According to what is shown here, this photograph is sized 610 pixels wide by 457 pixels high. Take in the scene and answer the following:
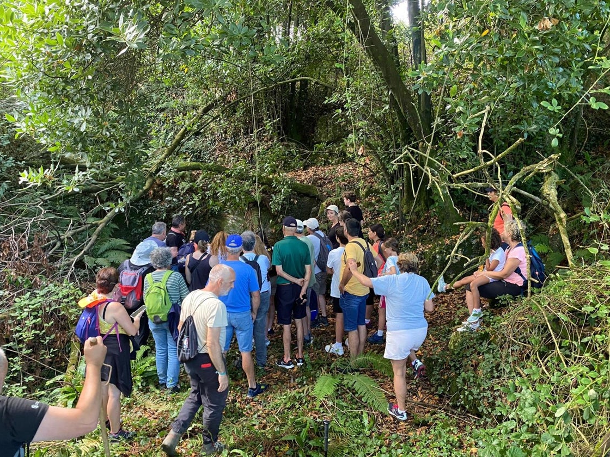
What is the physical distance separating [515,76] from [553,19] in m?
0.70

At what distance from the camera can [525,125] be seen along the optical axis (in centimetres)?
581

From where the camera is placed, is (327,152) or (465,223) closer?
(465,223)

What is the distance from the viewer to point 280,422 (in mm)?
4789

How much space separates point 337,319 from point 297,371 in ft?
3.16

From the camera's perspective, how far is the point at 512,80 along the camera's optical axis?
5.10 meters

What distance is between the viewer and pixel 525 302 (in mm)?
4780

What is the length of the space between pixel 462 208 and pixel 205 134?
7.12 metres

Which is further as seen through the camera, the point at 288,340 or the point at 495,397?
the point at 288,340

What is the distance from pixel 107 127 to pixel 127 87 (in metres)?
0.84

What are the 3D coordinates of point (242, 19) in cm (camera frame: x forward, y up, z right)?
(455, 228, -68)

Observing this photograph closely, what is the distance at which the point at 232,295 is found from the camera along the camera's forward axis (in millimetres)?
5144

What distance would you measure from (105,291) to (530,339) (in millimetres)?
4461

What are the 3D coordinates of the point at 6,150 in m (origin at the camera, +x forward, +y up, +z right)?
(8.13, 1.54, -5.88)

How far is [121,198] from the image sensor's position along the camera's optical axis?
29.8 feet

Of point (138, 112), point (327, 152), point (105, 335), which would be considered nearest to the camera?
point (105, 335)

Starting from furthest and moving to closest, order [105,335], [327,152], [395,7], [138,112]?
[327,152] > [395,7] > [138,112] > [105,335]

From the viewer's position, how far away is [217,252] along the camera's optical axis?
5678mm

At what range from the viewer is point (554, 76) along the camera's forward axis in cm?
497

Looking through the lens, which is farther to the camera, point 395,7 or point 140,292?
point 395,7

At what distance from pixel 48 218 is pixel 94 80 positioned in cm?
310

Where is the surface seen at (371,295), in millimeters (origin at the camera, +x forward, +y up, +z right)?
(7166, -1155, 1134)

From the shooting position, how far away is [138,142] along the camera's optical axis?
6222 mm
